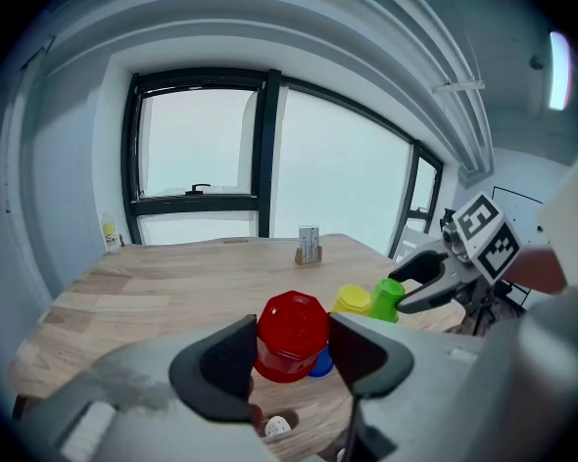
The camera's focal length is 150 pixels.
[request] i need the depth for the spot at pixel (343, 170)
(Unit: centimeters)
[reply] 116.6 centimeters, roughly.
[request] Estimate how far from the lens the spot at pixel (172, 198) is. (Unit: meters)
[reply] Around 0.779 meters.
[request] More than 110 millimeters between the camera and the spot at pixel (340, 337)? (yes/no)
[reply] no
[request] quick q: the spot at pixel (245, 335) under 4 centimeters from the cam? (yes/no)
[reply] no
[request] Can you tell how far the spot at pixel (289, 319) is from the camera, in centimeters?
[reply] Roughly 8.6 centimeters.
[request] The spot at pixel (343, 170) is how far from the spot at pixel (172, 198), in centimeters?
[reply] Straight line: 127.5 centimeters.
